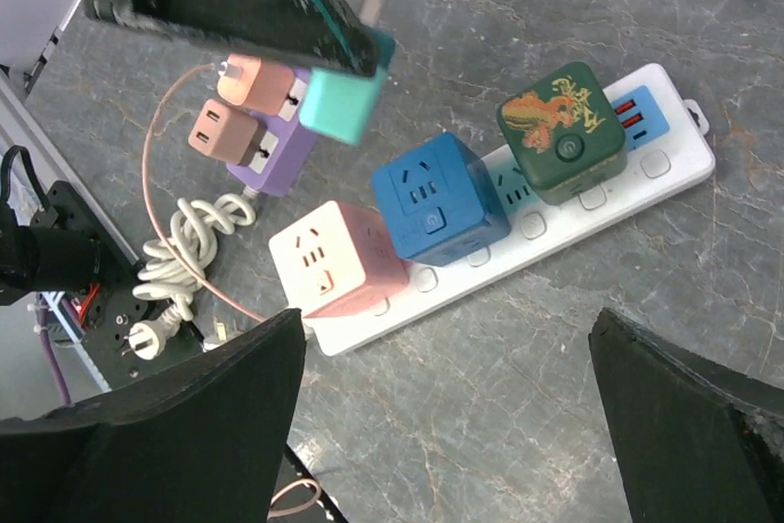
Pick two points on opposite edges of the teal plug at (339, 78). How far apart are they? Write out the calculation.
Actual size ≈ 2.6 cm
Opposite edges: (315, 68), (379, 94)
Apparent size = √((379 − 315)² + (94 − 68)²) = 69 px
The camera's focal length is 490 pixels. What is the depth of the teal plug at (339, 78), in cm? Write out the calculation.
Depth = focal length × actual size ÷ apparent size = 490 × 2.6 ÷ 69 = 18.5 cm
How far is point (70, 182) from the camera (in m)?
0.534
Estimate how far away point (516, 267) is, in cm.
33.6
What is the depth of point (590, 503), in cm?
33.3
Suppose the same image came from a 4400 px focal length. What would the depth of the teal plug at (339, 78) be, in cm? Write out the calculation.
Depth = focal length × actual size ÷ apparent size = 4400 × 2.6 ÷ 69 = 165.8 cm
